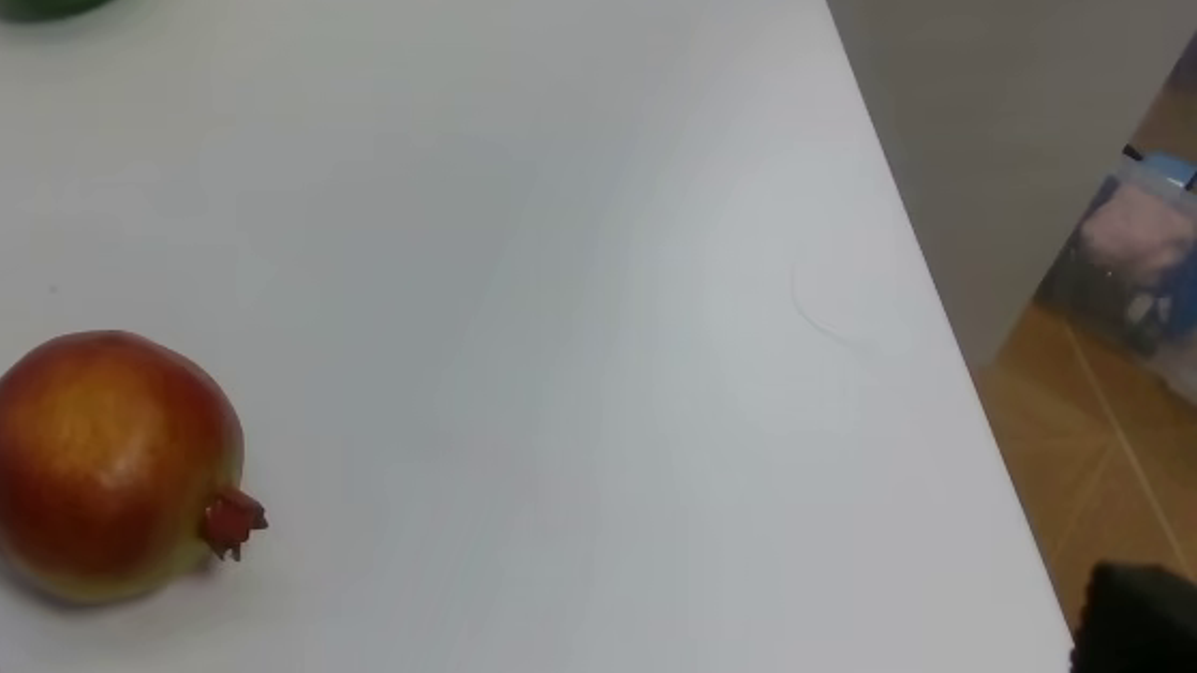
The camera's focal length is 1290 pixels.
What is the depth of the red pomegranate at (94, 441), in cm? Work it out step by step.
Actual size ~ 7.4 cm
Edges: (47, 344), (163, 583)
Size in the image = sqrt((163 - 47)**2 + (583 - 344)**2) = 266 px
Depth = focal length * actual size / size in the image = 1290 * 7.4 / 266 = 35.9 cm
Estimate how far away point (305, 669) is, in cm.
36.5
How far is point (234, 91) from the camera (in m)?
0.529
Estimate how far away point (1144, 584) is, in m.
0.113
